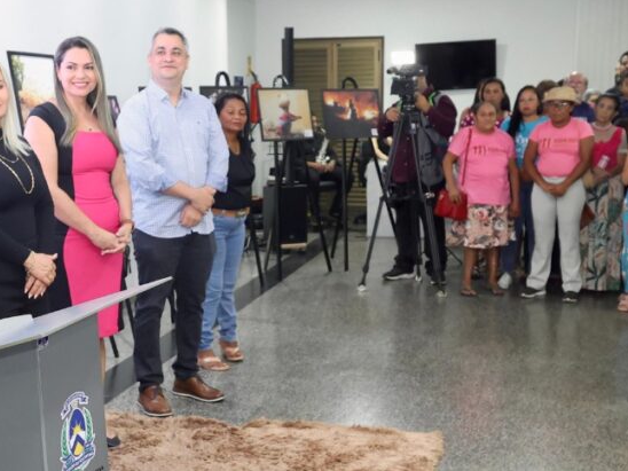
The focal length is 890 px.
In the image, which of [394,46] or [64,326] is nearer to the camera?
[64,326]

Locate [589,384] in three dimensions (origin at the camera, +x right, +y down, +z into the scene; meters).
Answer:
(1.34, 0.73, 4.42)

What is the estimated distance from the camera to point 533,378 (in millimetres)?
4525

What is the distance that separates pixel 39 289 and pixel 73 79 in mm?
828

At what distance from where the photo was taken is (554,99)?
244 inches

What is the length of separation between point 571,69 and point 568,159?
5.00 meters

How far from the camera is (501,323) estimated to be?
5703mm

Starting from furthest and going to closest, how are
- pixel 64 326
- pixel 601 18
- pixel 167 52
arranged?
pixel 601 18
pixel 167 52
pixel 64 326

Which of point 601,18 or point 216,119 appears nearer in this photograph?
point 216,119

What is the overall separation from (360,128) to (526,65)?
4475 millimetres

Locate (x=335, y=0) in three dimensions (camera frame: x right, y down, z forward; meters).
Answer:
(0.26, -2.96, 11.40)

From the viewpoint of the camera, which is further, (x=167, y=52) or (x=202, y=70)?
(x=202, y=70)

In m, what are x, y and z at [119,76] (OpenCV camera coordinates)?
(-1.43, -1.17, 6.49)

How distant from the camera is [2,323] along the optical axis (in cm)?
147

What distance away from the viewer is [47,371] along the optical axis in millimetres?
1375

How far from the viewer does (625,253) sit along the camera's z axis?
20.1 feet

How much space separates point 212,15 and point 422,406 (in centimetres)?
555

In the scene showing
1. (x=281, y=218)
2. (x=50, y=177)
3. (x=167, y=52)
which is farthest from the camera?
(x=281, y=218)

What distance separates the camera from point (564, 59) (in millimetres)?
10935

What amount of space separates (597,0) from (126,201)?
8120 millimetres

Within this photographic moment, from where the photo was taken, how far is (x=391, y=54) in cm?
1135

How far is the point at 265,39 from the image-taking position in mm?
11601

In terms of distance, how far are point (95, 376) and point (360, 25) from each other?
404 inches
